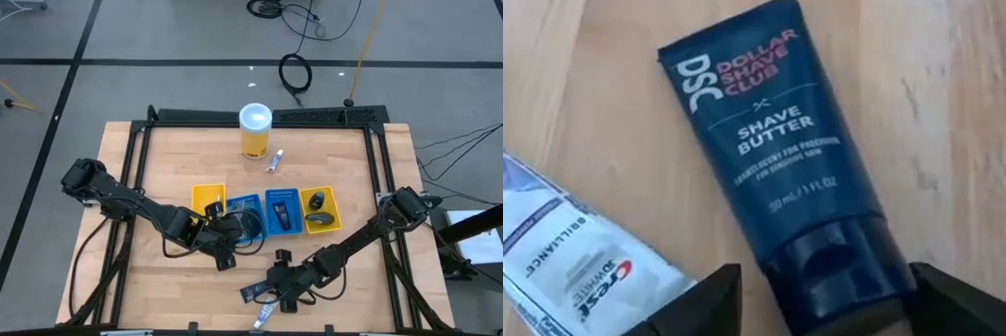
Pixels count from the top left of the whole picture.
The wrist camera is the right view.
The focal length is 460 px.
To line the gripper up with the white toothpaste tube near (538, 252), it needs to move 0.069 meters left.
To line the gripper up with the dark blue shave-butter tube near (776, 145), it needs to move 0.011 meters left.
